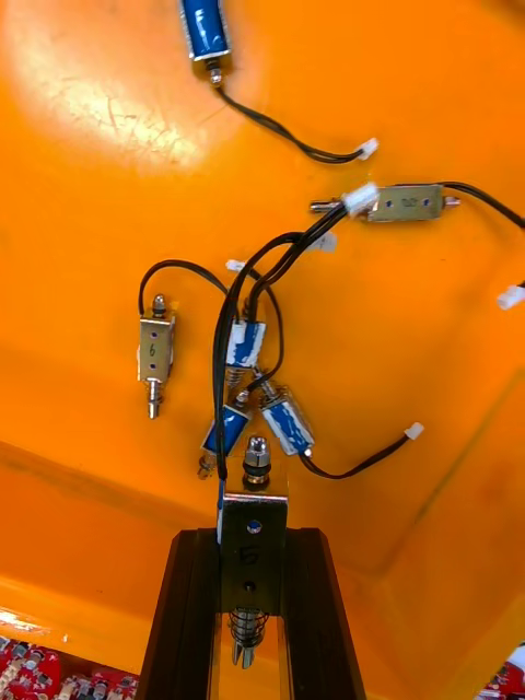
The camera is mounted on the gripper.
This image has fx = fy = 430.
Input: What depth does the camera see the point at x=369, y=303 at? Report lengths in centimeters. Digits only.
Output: 20.0
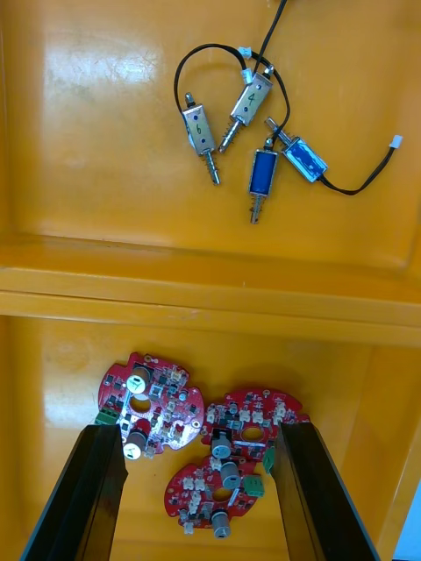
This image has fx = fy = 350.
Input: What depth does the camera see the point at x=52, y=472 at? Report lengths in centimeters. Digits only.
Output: 32.3
